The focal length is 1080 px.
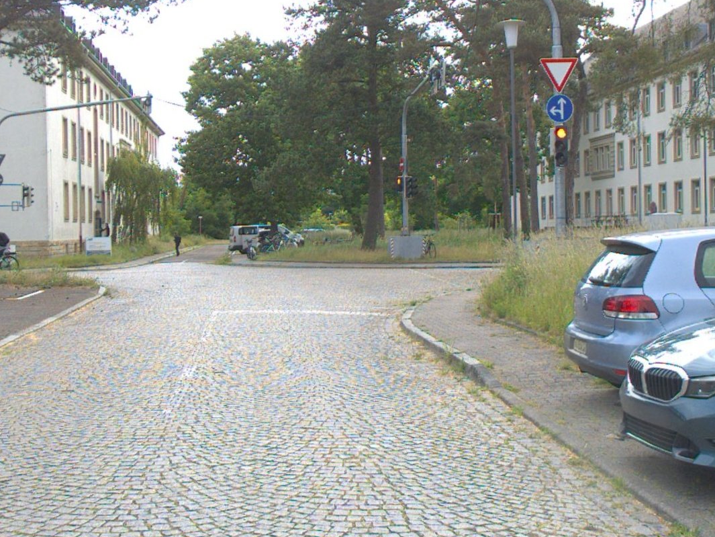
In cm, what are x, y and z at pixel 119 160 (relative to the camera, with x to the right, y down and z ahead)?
(-1651, -710, 7428)

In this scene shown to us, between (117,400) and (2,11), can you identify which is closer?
(117,400)

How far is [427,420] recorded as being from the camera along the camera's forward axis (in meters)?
8.85

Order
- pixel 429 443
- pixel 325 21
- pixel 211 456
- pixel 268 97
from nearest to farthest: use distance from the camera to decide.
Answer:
pixel 211 456 → pixel 429 443 → pixel 325 21 → pixel 268 97

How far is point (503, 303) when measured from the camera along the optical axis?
16817 mm

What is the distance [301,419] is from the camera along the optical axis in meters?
8.76

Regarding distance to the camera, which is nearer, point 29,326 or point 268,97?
point 29,326

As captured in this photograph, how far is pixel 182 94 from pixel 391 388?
187ft

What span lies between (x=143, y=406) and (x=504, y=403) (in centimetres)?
326

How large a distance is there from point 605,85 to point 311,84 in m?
24.7

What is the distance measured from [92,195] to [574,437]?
65115 mm

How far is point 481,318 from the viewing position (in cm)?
1728

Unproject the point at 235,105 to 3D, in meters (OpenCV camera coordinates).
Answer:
(-7.56, -9.61, 66.83)

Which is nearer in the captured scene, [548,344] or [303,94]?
[548,344]

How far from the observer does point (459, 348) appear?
13025 mm

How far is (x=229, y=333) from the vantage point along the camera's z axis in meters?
16.1

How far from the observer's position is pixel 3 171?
55218 millimetres

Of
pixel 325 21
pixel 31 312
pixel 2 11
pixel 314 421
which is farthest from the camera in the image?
pixel 325 21

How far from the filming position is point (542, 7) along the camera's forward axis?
4400 centimetres

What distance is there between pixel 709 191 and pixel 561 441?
66535mm

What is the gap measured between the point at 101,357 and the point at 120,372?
1645mm

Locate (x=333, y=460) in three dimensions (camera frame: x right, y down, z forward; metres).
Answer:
(-0.16, 1.23, 7.32)

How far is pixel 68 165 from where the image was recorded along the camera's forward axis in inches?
2419
